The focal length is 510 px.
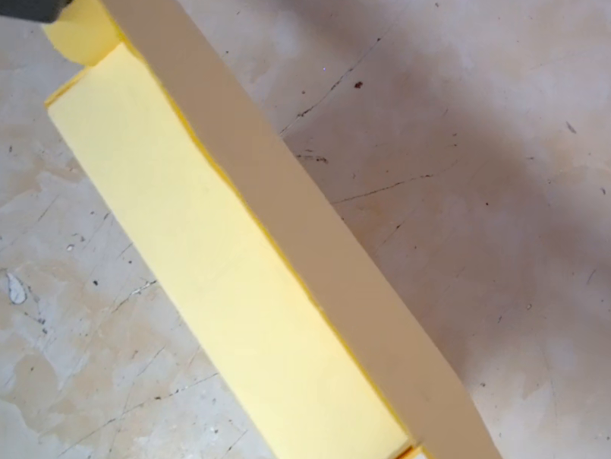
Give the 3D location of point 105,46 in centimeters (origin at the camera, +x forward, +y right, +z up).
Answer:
(18.4, -5.5, 5.0)

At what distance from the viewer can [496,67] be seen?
25.2cm

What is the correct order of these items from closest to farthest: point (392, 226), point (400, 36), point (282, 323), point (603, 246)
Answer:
point (282, 323) < point (603, 246) < point (392, 226) < point (400, 36)

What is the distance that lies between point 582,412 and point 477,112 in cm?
14.6

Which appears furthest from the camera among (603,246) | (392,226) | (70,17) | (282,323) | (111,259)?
(111,259)

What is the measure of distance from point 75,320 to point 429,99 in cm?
20.4

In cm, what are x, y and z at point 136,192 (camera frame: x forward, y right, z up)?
(17.5, -4.6, 0.9)

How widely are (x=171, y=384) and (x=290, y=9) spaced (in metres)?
0.19

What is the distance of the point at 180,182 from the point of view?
16.8 cm

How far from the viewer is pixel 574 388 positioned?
20.5cm

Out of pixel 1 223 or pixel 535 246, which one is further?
pixel 1 223

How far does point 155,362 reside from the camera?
27.7cm

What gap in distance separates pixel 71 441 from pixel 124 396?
1.24 inches

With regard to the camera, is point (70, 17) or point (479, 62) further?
point (479, 62)

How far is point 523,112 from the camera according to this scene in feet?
0.80

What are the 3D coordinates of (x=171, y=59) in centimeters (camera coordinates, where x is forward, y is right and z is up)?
(16.9, -3.4, 4.4)

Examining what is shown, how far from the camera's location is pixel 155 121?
175 millimetres

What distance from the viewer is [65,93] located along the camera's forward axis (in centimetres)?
19.2

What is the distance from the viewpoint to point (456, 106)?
25.4 cm

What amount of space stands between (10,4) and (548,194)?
0.20 m

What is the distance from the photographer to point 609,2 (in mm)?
240

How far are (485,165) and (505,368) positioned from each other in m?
0.09
